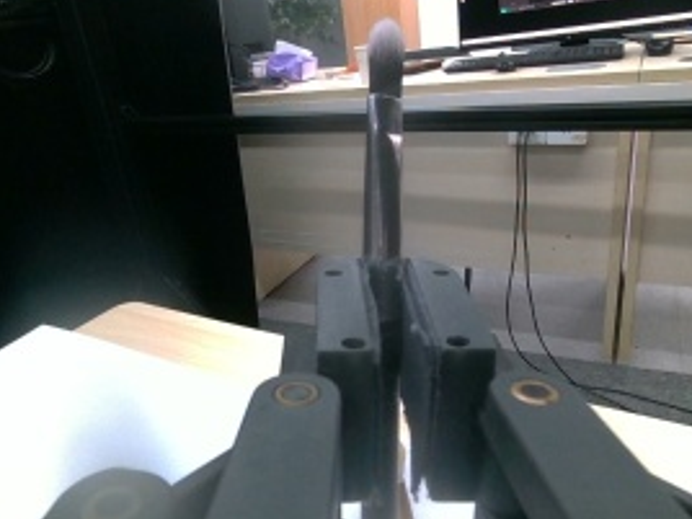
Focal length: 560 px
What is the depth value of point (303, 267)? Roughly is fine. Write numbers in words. two hundred twenty-nine centimetres
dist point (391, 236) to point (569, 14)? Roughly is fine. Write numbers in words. one hundred sixty centimetres
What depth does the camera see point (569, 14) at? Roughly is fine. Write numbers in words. one hundred forty-eight centimetres
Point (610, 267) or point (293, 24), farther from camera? point (293, 24)
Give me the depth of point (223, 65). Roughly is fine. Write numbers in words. one hundred twenty-five centimetres
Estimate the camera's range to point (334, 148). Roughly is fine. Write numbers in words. one hundred fifty-eight centimetres
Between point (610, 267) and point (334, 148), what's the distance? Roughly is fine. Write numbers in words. seventy-eight centimetres
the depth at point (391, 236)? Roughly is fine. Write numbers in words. twelve centimetres
